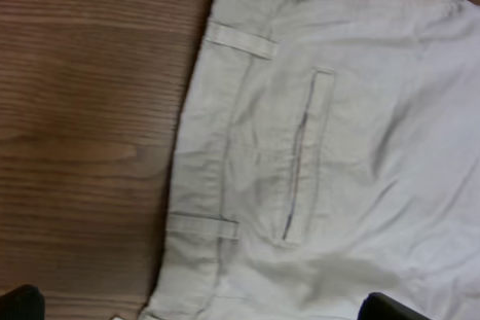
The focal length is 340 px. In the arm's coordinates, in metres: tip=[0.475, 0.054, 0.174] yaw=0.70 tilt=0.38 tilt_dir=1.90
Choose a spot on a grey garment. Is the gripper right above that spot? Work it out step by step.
Grey garment: at (352, 164)
Where the gripper would land: (170, 205)
Gap right in the picture: about 0.157 m
Gap up in the picture: about 0.035 m
Picture right, in the arm's axes = (cos(yaw), sin(yaw)) = (cos(0.70), sin(0.70)) = (0.765, 0.644)
Picture up, in the arm's axes = (-sin(yaw), cos(yaw)) = (-0.644, 0.765)
Move = gap right * picture right + gap up * picture up = 0.157 * (0.765, 0.644) + 0.035 * (-0.644, 0.765) = (0.098, 0.128) m
New position = tip + move = (0.475, 0.054) + (0.098, 0.128) = (0.573, 0.182) m
Length of the move = sqrt(0.098^2 + 0.128^2) = 0.161 m
Lined up (within 0.02 m)? 0.161 >= 0.02, so no
